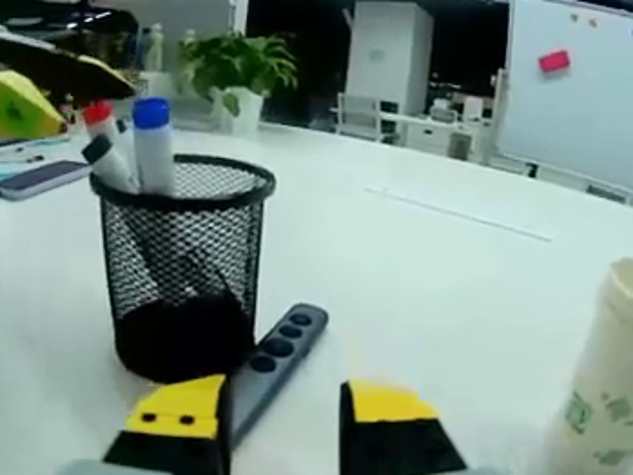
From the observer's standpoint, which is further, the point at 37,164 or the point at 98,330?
the point at 37,164

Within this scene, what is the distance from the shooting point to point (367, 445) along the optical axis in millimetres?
77

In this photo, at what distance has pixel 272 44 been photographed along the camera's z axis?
99.0 cm

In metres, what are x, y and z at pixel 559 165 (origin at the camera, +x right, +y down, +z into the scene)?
(0.826, -0.218, 1.087)

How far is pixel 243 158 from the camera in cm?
71.6

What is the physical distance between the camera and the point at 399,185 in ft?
2.147

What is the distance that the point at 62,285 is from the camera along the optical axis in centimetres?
22.7

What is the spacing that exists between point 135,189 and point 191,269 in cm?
4.3

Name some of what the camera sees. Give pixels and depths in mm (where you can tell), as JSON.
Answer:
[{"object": "red-capped marker", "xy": [98, 115], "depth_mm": 143}, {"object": "mesh holder", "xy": [184, 267]}, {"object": "white table", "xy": [456, 287], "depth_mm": 311}, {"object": "blue-capped marker", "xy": [151, 138], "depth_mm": 121}]

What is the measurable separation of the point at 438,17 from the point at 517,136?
17.300 feet

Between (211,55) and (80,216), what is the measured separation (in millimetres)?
775

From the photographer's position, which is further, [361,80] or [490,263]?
[361,80]

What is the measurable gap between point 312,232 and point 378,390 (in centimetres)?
29.7

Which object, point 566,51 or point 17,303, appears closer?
point 17,303

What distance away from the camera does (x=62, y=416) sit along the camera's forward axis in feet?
0.431

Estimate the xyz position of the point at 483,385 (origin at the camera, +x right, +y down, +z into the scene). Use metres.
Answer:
(0.097, 0.087, 0.195)

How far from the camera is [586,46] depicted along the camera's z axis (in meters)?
0.911

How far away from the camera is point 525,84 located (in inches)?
42.70
